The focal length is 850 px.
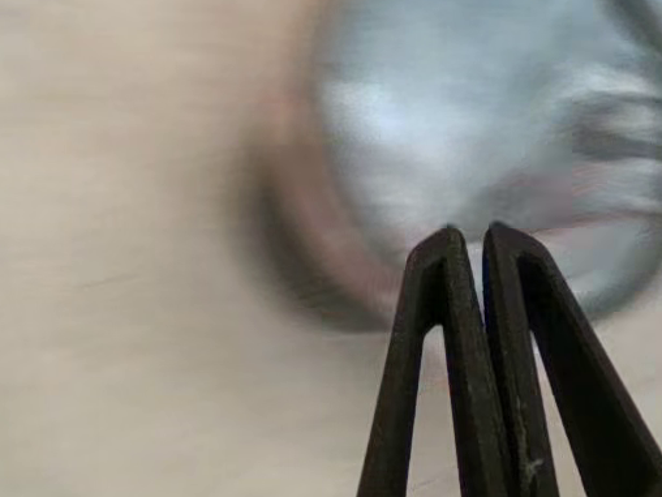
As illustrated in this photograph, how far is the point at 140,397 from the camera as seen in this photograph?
2.151 feet

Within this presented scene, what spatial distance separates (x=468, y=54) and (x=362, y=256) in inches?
5.45

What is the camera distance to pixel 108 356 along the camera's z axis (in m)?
0.655

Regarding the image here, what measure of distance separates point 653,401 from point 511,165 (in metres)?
0.377

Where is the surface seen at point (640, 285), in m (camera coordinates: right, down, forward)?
(0.182, 0.021, 0.483)

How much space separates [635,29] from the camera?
515 millimetres

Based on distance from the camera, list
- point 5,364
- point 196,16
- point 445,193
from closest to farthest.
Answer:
point 445,193
point 5,364
point 196,16

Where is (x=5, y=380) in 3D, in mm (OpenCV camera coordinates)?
(-234, 96, 631)

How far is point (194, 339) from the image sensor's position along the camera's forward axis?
0.677 metres

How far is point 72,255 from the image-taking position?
0.664 metres

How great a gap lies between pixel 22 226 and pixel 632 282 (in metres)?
0.444

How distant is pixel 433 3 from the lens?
1.528 feet

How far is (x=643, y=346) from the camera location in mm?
800

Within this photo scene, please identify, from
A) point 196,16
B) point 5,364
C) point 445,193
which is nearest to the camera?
point 445,193

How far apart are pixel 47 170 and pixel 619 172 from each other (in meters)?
0.425

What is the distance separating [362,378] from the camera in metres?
0.710

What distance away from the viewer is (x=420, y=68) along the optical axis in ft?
1.540

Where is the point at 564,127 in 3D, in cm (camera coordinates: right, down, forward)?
(15.0, -7.8, 53.5)

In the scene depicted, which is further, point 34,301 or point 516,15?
point 34,301

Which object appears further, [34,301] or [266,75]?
[266,75]

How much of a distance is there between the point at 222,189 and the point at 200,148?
0.128 ft

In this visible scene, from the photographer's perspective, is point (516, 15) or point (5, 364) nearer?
point (516, 15)

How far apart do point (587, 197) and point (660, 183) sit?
4.6cm
